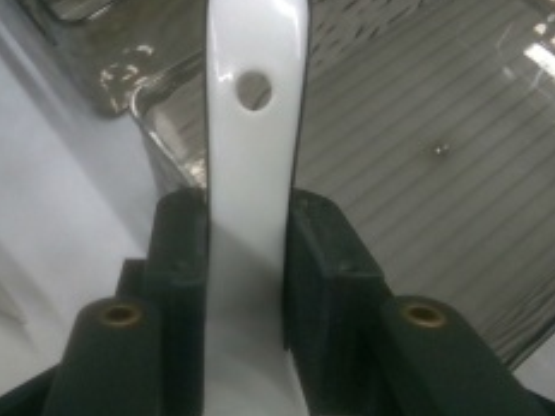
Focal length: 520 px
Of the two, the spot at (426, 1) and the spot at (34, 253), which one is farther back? I think the spot at (426, 1).
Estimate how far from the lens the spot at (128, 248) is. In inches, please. 9.8 in.
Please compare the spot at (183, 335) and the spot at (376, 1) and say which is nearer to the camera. That would be the spot at (183, 335).
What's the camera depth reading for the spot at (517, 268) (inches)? Maybe 10.3 in.
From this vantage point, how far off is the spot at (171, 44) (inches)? Around 10.2 in.
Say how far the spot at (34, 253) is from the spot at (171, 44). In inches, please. About 4.9 in.
